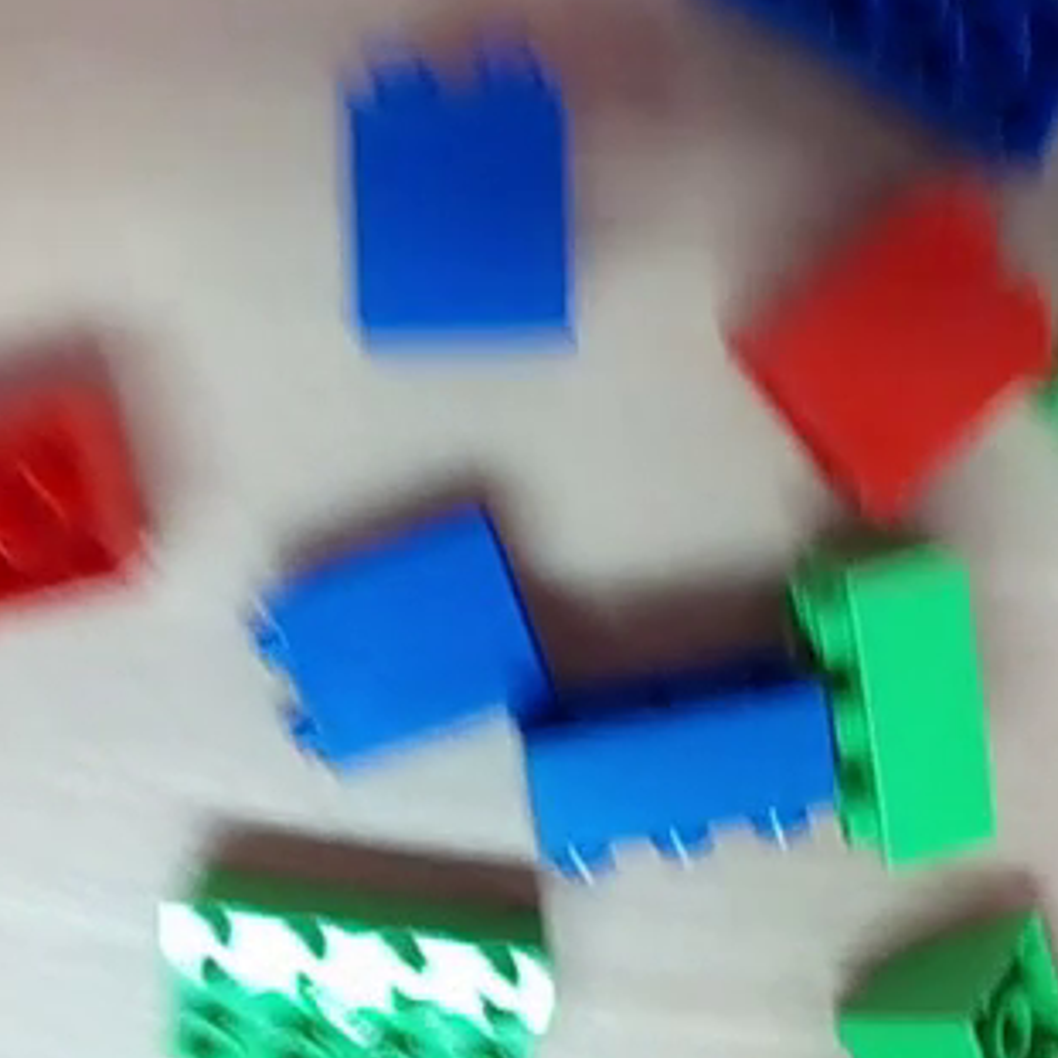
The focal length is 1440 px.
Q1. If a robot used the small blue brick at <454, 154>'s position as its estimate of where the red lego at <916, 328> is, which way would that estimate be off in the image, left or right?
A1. left

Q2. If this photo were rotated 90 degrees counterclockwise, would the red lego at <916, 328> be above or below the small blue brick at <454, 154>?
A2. above

